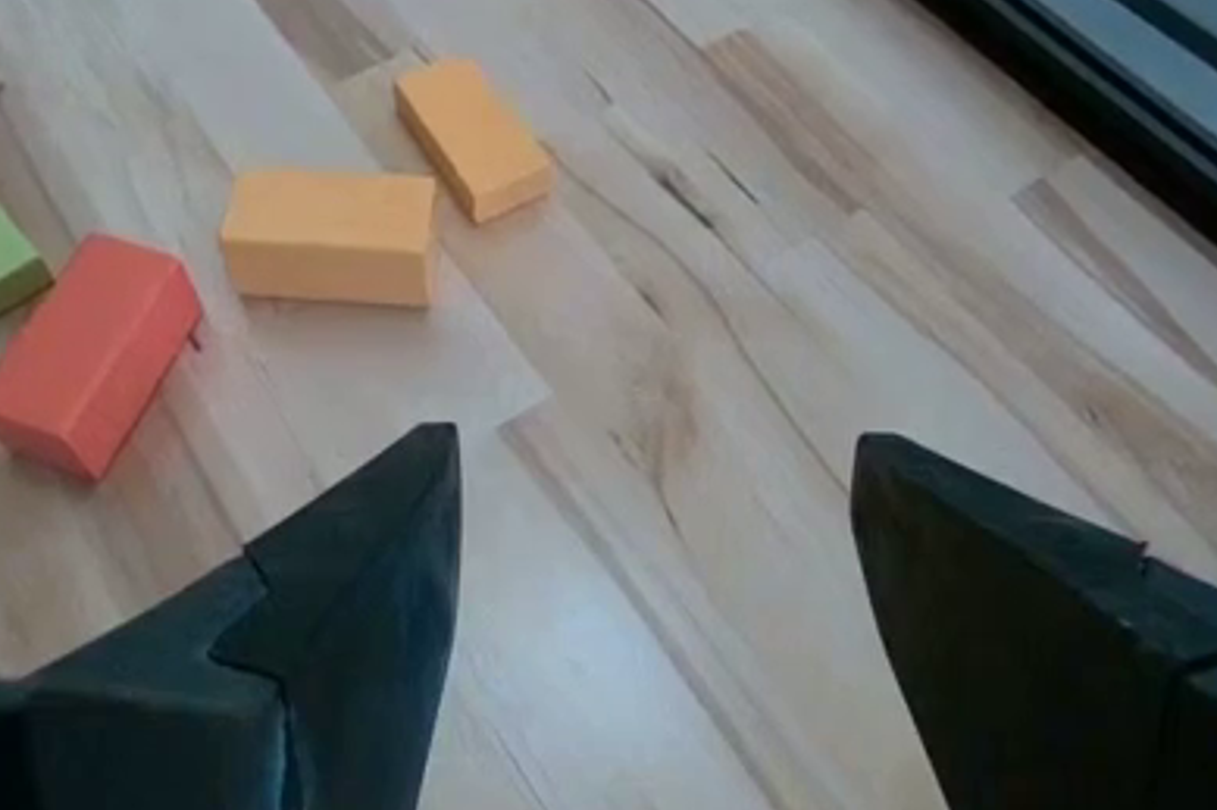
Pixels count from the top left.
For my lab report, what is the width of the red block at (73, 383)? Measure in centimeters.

3.8 cm

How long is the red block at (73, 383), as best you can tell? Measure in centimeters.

6.4 cm

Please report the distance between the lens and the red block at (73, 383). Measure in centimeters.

26.7 cm

